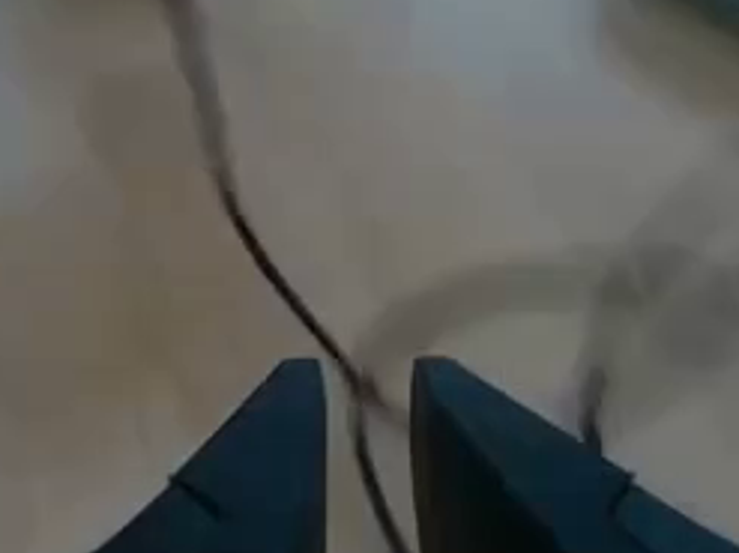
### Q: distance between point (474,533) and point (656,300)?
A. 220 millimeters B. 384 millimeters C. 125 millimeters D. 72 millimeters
C

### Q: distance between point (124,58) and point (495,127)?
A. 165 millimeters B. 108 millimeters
B

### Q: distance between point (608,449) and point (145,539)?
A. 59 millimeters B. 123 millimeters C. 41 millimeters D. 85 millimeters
B

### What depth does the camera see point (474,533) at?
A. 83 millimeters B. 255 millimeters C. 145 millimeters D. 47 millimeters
A

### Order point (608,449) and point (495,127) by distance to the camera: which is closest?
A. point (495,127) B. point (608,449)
B

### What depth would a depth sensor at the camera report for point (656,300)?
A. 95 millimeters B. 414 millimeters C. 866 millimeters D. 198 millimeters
D

